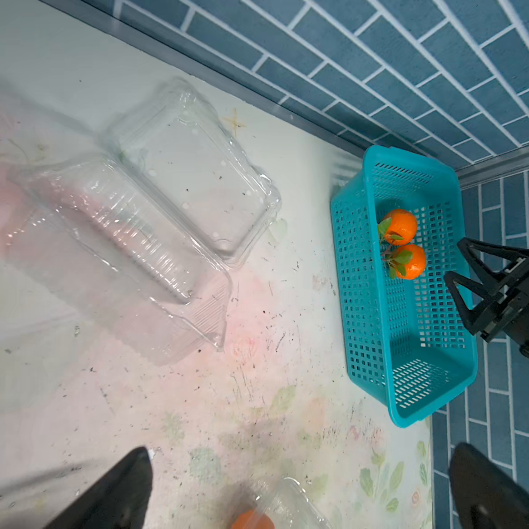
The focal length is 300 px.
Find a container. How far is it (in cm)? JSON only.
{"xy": [170, 140], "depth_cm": 34.1}
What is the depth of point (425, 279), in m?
0.594
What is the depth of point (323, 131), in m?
0.499
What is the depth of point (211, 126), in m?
0.373
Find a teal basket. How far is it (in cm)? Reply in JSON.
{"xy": [409, 346], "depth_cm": 59.6}
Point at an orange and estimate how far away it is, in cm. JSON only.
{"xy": [397, 230], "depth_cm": 50.3}
